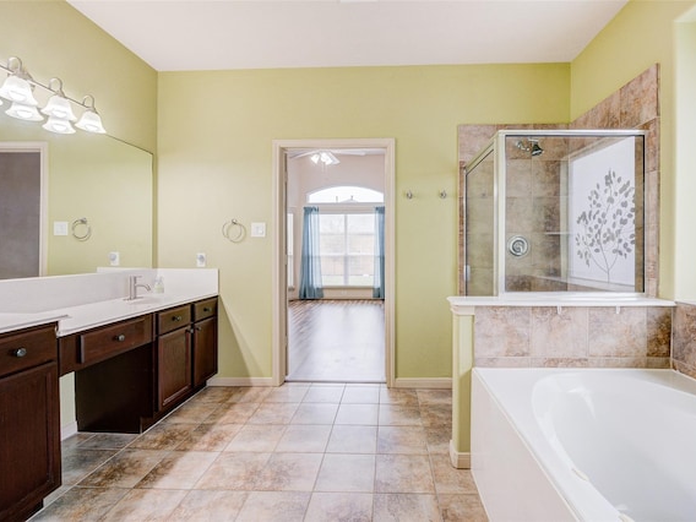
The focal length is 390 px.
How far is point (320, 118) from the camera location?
3270 mm

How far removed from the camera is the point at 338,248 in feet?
29.3

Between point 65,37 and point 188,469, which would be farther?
point 65,37

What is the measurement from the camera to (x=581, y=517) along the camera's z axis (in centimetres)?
92

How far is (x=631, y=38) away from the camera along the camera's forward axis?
2363 millimetres

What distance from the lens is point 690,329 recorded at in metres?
1.89

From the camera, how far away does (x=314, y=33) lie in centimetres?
274

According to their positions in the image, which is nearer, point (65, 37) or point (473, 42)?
point (65, 37)

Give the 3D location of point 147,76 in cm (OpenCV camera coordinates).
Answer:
(-164, -151, 317)

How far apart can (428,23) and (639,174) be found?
1.60m

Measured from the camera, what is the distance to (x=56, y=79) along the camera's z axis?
89.6 inches

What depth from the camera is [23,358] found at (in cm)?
156

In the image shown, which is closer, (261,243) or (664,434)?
(664,434)

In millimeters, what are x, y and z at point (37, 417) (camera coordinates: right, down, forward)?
(-1296, 651, 1612)

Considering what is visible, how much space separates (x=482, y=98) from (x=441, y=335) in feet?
6.42

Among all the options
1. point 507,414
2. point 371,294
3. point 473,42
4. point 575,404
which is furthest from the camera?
point 371,294

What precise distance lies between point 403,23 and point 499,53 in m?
0.88

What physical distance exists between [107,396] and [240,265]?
1345mm

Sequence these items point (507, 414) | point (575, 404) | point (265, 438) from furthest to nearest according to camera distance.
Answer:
point (265, 438), point (575, 404), point (507, 414)

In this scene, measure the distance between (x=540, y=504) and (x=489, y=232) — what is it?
5.69ft

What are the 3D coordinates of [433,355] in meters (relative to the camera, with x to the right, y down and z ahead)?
(0.70, 0.79, 3.27)

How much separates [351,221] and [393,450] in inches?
273

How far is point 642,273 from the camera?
2.21 metres
